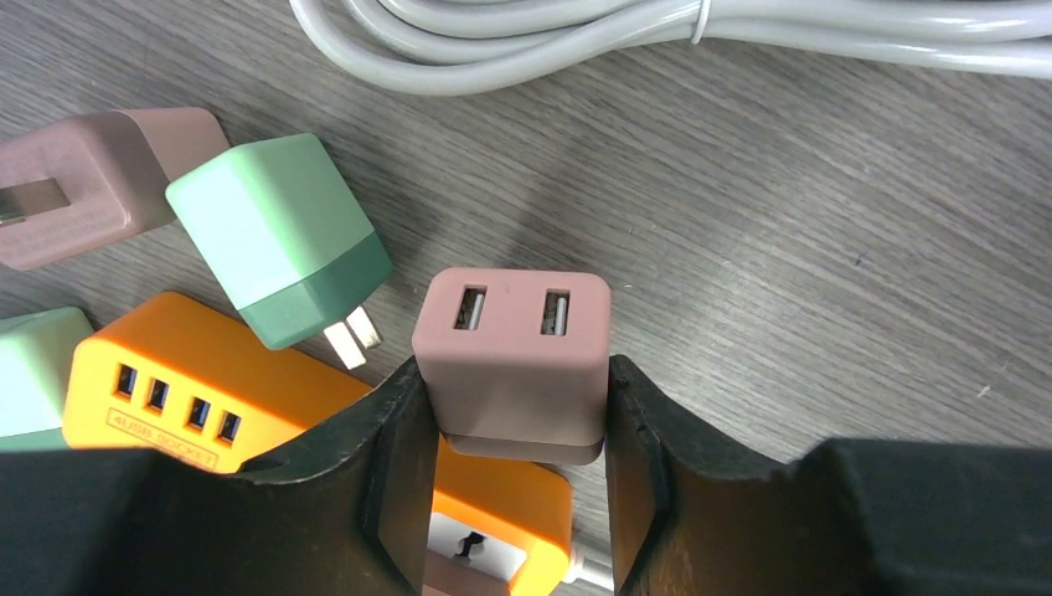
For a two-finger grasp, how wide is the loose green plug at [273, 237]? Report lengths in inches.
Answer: 1.6 inches.
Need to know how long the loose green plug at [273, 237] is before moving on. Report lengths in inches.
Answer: 2.5 inches.
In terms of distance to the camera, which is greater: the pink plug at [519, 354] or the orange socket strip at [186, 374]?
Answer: The orange socket strip.
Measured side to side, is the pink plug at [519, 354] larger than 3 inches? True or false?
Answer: False.
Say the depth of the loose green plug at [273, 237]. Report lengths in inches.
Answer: 4.7 inches.
